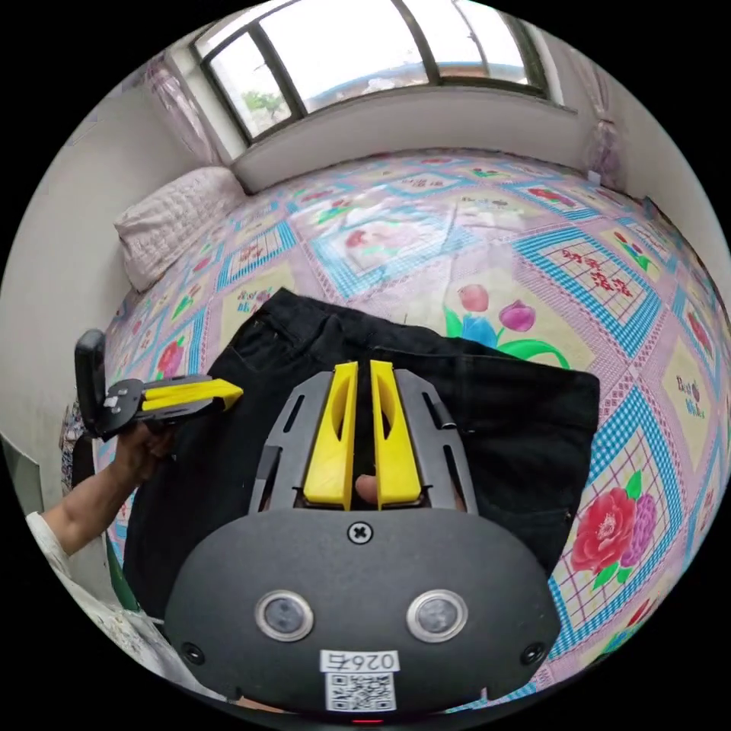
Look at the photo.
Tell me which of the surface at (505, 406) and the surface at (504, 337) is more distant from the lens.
That would be the surface at (504, 337).
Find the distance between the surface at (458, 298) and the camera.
It's about 11.0 inches away.
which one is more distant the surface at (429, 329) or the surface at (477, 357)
The farther one is the surface at (429, 329).
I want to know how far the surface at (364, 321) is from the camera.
About 11.2 inches from the camera.
